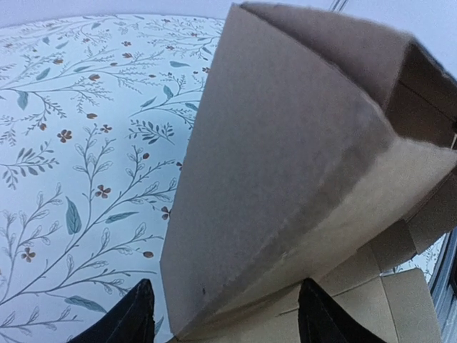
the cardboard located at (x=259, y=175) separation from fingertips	6 centimeters
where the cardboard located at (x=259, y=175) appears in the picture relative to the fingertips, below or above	above
